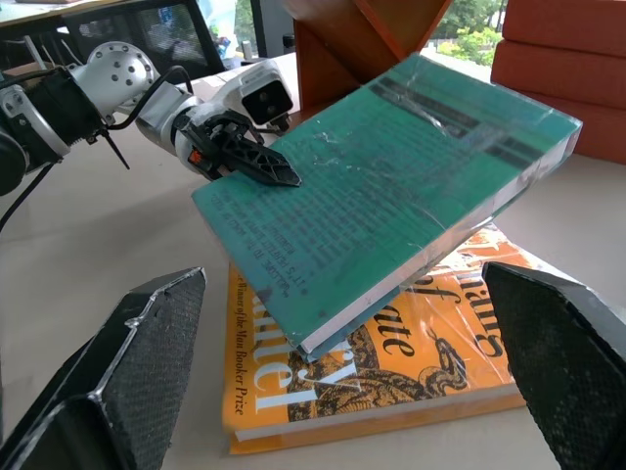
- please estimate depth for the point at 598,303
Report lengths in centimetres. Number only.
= 6.9
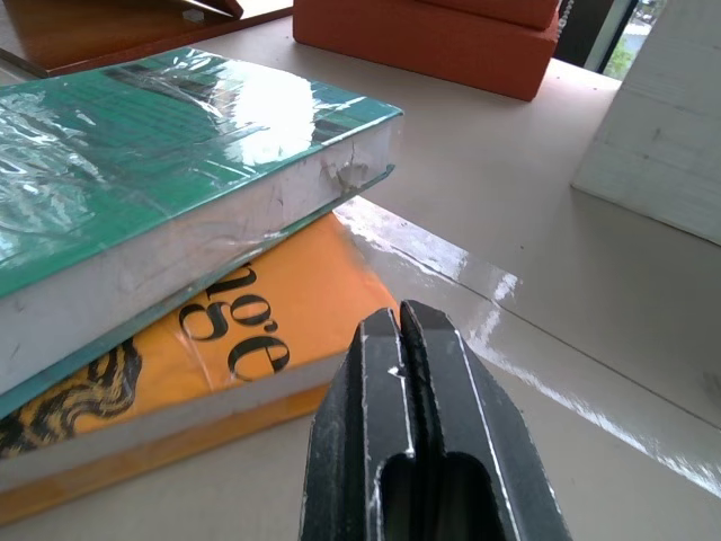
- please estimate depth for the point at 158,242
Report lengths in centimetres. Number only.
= 12.3
